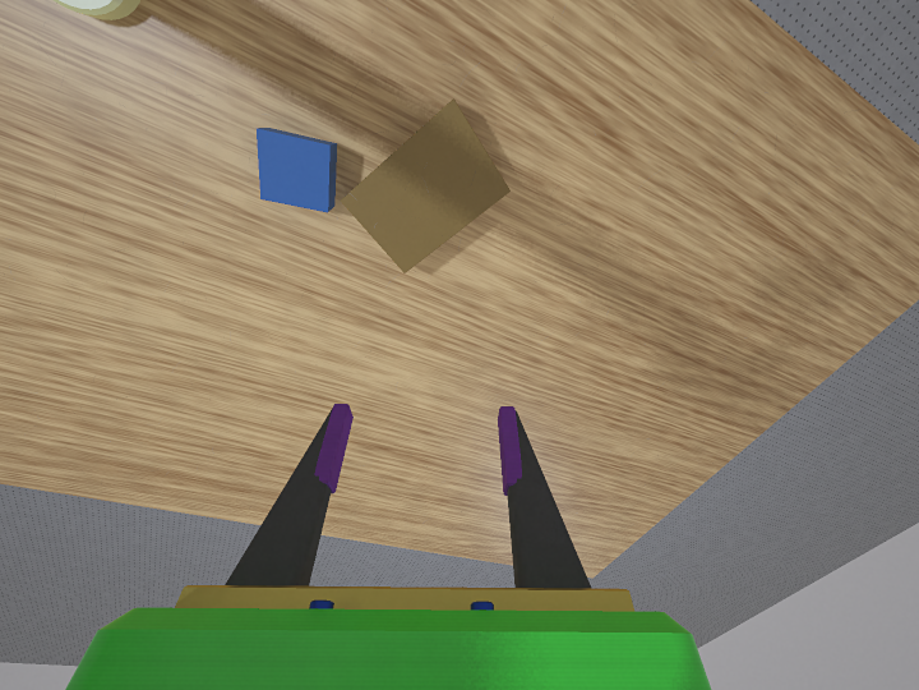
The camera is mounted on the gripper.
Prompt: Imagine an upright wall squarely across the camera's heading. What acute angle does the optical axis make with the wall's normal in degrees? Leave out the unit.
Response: 58

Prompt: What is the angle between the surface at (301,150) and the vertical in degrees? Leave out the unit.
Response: 90

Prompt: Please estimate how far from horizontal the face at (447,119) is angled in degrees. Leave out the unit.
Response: 0

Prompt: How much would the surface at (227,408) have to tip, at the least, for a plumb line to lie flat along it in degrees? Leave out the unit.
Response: 90

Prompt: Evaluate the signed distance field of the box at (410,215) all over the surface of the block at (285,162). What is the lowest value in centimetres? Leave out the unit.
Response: 1.2

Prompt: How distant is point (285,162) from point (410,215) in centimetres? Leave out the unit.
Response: 12.7

